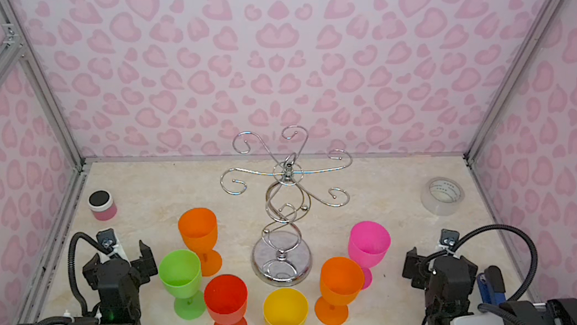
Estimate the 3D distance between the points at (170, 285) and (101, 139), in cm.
61.1
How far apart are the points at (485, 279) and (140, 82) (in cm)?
96.7
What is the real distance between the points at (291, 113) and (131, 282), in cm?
65.2
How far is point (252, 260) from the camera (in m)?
0.996
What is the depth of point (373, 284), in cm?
97.3
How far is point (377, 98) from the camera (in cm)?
111.7
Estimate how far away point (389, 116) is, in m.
1.161
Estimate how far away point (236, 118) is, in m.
1.158
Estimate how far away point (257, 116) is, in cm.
115.6
